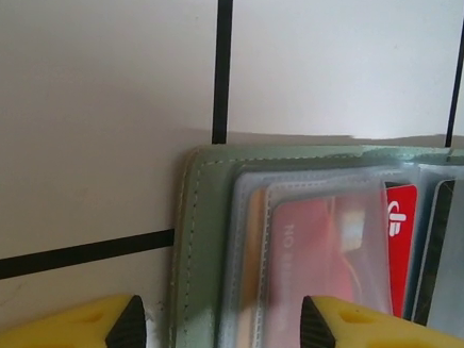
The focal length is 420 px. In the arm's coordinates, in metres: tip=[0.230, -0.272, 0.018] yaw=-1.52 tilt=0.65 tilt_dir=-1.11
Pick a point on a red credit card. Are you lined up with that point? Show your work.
Red credit card: pixel (401, 198)
Where the gripper would land if lowered straight down: (214, 307)
Offset right in the image ≈ 0.063 m
Offset up in the image ≈ 0.016 m
Image right, in the arm's axes = (cos(yaw), sin(yaw)) = (cos(-1.52), sin(-1.52)) = (0.051, -0.999)
Image up, in the arm's axes = (-sin(yaw), cos(yaw)) = (0.999, 0.051)
Move = offset right × image right + offset up × image up = 0.063 × (0.051, -0.999) + 0.016 × (0.999, 0.051) = (0.019, -0.062) m
Target = tip + move = (0.230, -0.272) + (0.019, -0.062) = (0.249, -0.334) m
Distance to move = √(0.019² + (-0.062)²) = 0.065 m
Lined up (within 0.02 m)? 0.065 ≥ 0.02, so no
